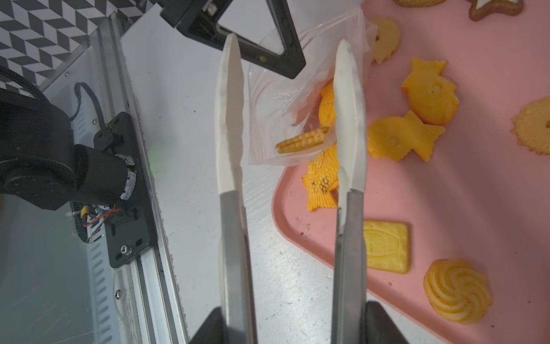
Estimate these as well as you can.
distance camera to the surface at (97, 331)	32 centimeters
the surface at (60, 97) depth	48 centimeters
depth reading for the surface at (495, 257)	19 centimeters
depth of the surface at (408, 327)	20 centimeters
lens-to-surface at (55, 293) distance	36 centimeters
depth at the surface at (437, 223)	21 centimeters
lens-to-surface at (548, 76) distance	20 centimeters
